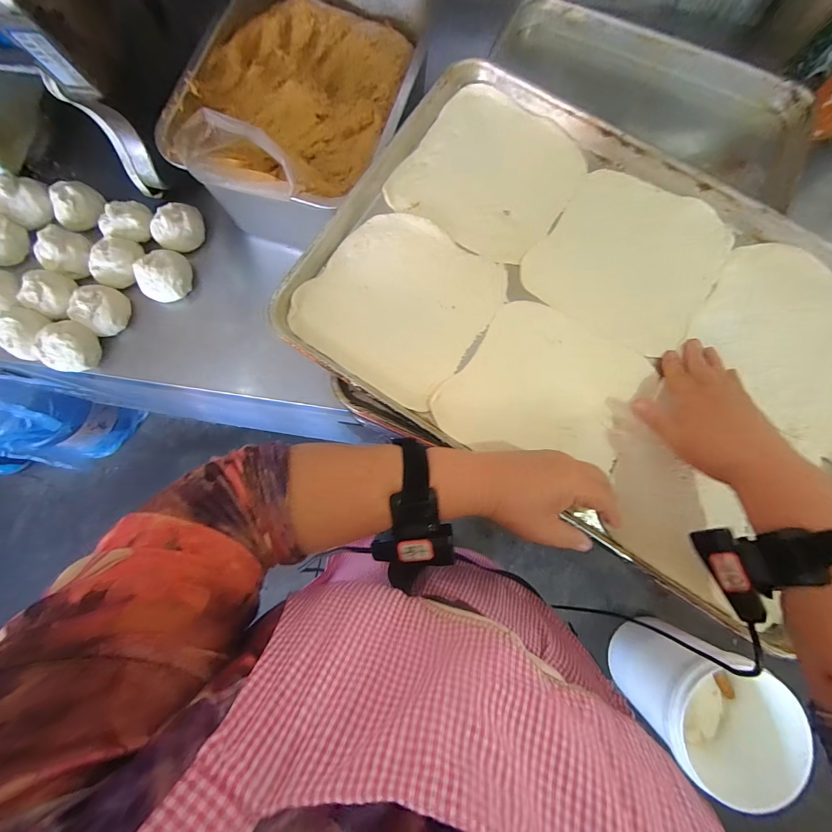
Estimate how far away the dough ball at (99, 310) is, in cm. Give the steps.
Edge pixels: (67, 310), (132, 310)
Real span ≈ 9.3 cm
Span in the image = 132 - 67 = 65 px
Focal length ≈ 360 px
Distance from the camera = focal length × real span / span in the image = 360 × 9.3 / 65 = 51.5 cm
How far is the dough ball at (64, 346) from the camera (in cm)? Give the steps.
Edge pixels: (34, 346), (101, 346)
Real span ≈ 9.3 cm
Span in the image = 101 - 34 = 67 px
Distance from the camera = focal length × real span / span in the image = 360 × 9.3 / 67 = 50.0 cm
